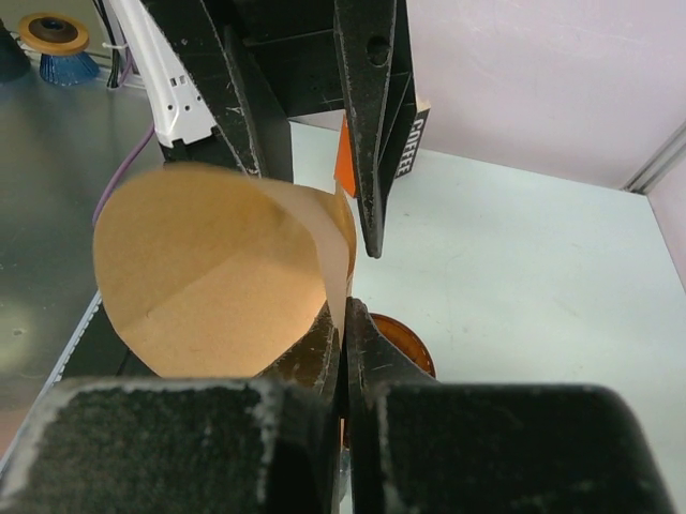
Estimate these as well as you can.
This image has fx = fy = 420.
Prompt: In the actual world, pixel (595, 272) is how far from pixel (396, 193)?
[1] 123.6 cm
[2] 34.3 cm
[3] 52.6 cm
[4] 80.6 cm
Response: 2

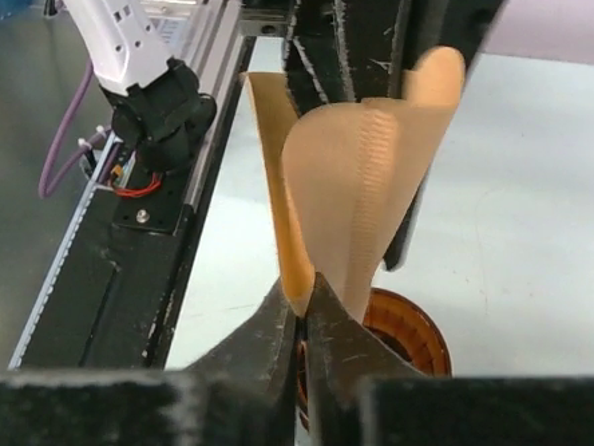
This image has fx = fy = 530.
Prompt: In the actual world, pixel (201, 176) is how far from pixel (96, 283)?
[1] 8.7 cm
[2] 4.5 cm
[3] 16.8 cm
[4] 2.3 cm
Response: 3

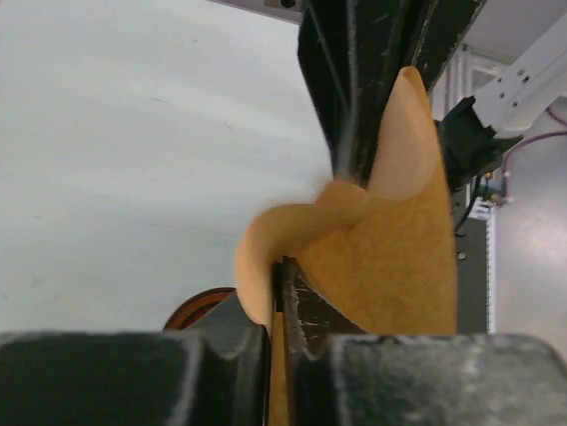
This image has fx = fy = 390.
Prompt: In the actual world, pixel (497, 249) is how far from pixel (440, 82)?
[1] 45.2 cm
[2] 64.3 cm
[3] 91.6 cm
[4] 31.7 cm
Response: 4

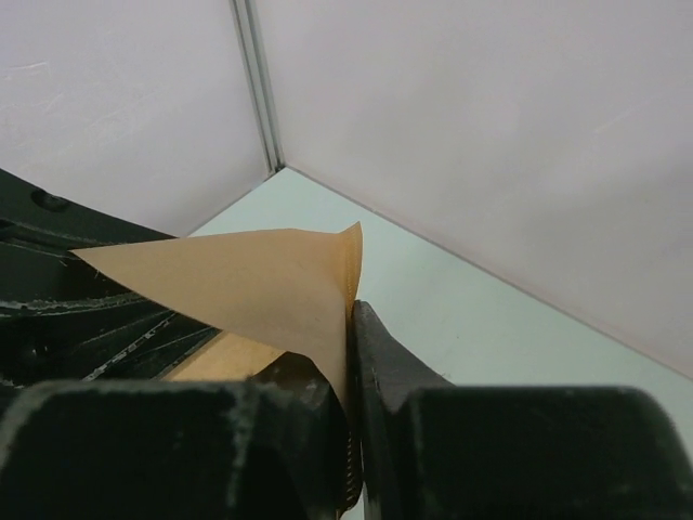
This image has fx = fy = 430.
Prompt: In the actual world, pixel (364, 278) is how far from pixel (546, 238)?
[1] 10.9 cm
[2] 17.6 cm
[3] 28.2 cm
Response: 3

